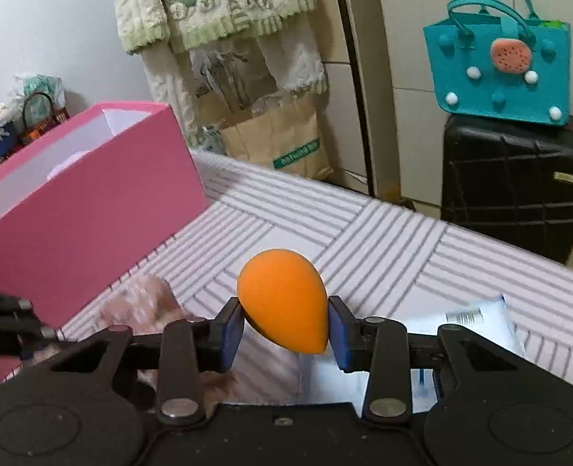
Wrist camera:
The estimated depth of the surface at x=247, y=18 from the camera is 82.1 cm.
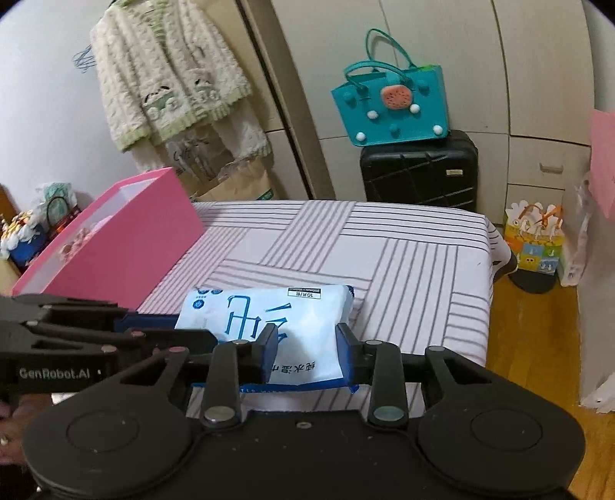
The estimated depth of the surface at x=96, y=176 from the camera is 112.7 cm.
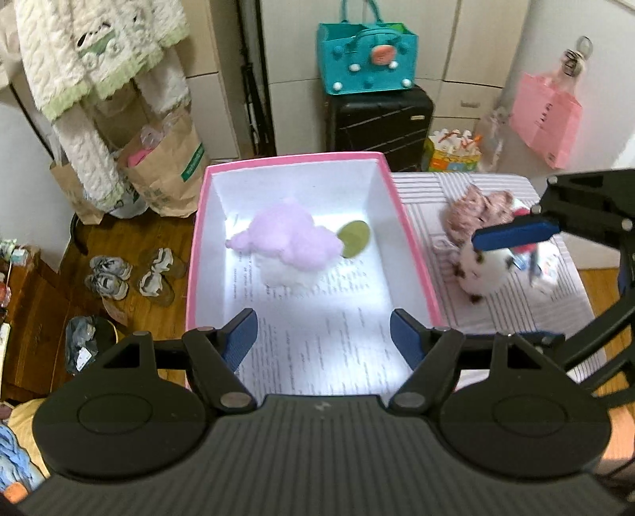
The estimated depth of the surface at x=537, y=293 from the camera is 33.8 cm.
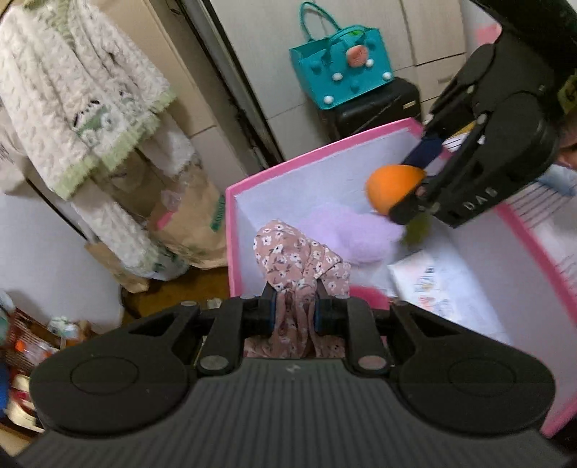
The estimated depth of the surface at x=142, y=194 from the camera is 107.0 cm.
